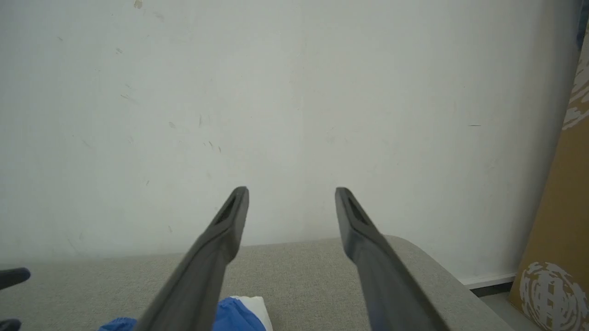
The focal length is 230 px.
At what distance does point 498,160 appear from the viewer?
0.587 metres

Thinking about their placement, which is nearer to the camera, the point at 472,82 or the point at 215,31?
the point at 215,31

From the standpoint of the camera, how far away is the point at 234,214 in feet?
0.291

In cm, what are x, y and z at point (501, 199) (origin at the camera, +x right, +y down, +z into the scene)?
(59.2, 9.9, 62.3)

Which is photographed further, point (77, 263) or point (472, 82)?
point (472, 82)

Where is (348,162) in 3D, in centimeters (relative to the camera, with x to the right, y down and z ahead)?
(13.7, -0.4, 55.9)

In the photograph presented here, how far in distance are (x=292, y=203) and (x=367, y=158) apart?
21.8 centimetres

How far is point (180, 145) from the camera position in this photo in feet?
1.674

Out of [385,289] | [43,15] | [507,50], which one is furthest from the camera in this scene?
[507,50]

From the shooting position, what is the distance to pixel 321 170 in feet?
1.835

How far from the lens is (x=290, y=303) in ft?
1.034

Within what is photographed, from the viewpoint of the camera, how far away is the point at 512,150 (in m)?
0.583

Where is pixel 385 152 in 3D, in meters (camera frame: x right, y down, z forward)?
(0.228, -0.030, 0.557)

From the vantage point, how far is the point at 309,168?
1.818ft

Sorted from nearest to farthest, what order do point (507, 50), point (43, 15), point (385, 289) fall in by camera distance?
point (385, 289), point (43, 15), point (507, 50)

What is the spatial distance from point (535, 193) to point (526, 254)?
181 mm

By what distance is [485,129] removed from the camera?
0.559 metres

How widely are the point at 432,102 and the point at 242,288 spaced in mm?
558

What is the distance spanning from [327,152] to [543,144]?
60.2 centimetres

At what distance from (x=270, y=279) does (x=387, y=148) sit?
396mm

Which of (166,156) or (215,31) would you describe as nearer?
(215,31)

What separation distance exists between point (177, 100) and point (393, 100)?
18.87 inches

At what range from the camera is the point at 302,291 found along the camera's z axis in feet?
1.107
